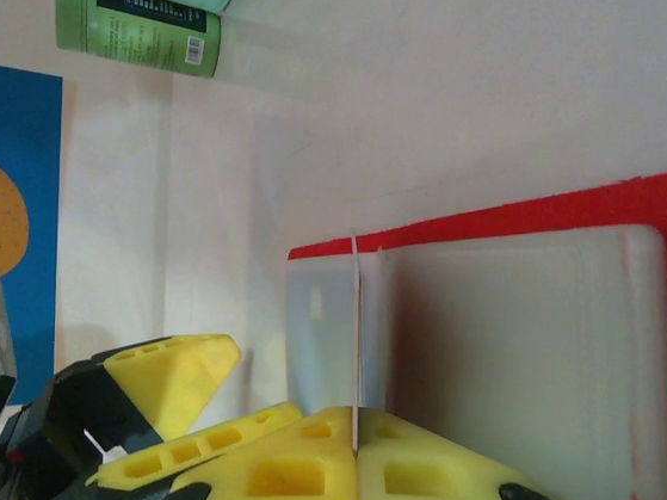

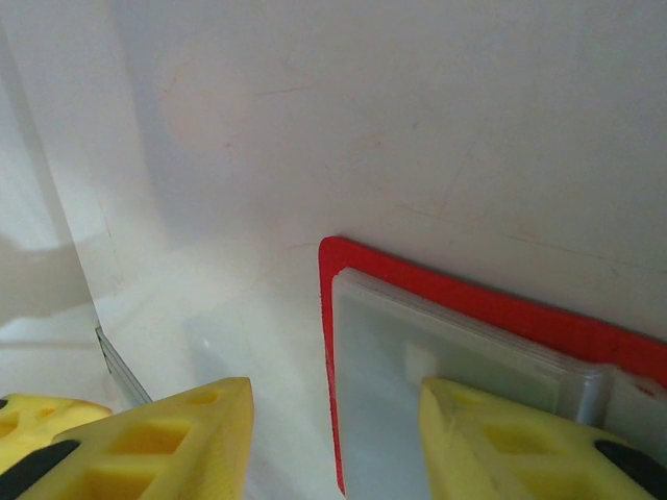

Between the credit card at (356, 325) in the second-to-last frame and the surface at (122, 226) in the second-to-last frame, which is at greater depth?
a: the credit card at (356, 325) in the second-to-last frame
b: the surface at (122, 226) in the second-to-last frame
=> b
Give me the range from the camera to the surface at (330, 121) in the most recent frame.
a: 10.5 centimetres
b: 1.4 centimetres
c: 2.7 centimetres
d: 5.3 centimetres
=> a
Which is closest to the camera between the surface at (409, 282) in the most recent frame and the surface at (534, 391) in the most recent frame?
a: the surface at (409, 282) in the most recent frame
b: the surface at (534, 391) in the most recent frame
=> b
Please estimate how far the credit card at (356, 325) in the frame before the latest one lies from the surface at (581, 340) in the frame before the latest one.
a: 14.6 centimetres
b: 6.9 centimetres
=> b
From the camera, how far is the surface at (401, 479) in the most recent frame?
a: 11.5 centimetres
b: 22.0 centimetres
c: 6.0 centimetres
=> a
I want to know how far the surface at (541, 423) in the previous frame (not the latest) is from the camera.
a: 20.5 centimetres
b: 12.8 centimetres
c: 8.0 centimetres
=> c
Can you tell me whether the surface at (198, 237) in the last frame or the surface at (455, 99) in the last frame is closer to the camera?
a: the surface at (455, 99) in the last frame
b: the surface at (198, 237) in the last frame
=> a
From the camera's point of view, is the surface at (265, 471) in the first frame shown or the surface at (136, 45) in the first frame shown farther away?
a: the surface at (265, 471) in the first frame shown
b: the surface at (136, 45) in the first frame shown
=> b
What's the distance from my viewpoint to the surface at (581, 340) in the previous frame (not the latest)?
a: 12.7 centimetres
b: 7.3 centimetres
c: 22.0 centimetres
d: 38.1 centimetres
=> b
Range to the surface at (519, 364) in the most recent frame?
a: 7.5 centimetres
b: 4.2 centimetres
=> a
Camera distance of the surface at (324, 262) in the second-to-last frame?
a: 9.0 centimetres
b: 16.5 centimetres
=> b
